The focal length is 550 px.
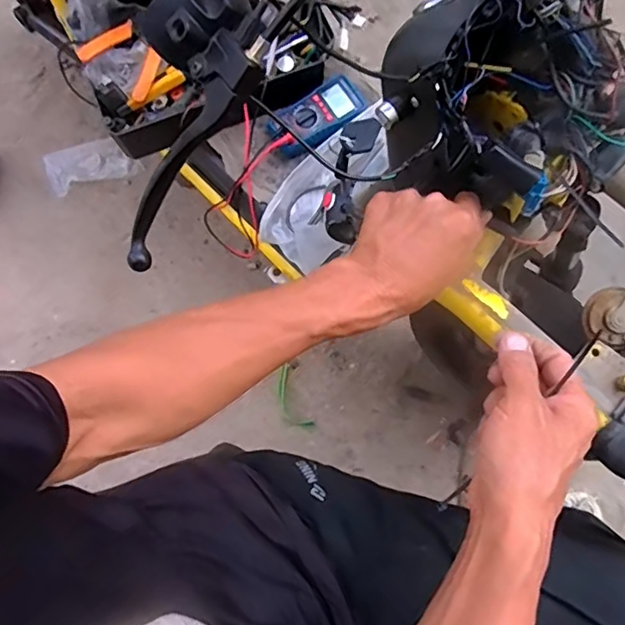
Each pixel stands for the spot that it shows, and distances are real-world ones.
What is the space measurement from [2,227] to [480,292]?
1007mm

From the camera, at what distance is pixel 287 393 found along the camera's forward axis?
1.060 meters

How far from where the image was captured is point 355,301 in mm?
409

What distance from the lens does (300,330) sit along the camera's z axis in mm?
406

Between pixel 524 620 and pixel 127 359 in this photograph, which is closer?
pixel 524 620

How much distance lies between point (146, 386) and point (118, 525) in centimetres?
9.1

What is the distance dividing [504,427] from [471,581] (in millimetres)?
94

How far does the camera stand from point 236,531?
442mm

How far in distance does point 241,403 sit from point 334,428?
18.2 centimetres

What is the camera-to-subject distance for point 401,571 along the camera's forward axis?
481mm

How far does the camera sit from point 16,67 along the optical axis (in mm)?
1232

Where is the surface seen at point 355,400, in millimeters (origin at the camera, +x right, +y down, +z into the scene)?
(83, 171, 1072)

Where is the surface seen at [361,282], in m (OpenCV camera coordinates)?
(0.037, -0.023, 0.416)

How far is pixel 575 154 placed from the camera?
435 mm

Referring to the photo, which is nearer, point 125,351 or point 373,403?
point 125,351

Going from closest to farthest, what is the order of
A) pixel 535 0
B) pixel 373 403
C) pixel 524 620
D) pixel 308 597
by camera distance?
1. pixel 524 620
2. pixel 535 0
3. pixel 308 597
4. pixel 373 403

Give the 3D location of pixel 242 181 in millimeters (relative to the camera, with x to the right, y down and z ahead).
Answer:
(-103, -192, 809)

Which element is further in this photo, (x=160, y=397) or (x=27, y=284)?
(x=27, y=284)

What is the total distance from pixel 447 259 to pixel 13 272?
990mm

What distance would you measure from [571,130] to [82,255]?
3.163 feet

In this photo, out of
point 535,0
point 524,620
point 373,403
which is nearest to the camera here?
point 524,620

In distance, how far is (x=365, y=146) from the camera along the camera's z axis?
0.411m

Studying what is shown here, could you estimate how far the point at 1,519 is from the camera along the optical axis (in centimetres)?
25.7
